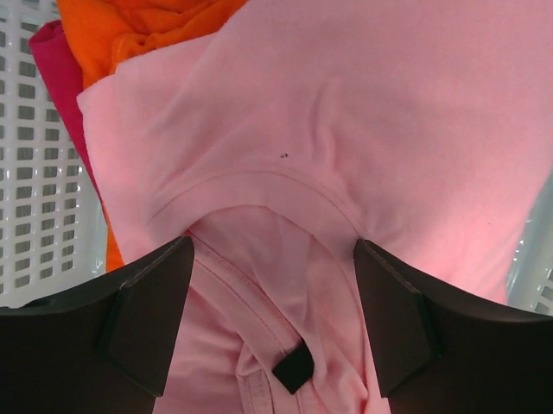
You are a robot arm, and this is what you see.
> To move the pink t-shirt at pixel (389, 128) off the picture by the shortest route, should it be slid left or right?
right
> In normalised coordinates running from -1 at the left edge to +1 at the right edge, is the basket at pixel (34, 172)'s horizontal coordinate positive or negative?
negative
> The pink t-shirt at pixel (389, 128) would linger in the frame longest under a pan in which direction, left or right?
right
